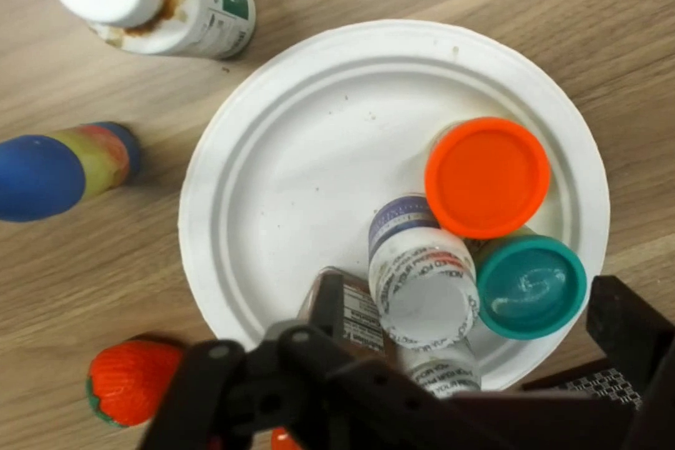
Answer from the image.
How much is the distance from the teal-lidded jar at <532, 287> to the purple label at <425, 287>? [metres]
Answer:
0.063
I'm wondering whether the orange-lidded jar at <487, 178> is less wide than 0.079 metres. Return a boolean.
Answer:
True
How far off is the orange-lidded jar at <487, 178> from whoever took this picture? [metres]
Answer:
0.190
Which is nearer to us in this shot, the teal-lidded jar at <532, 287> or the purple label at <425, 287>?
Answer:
purple label
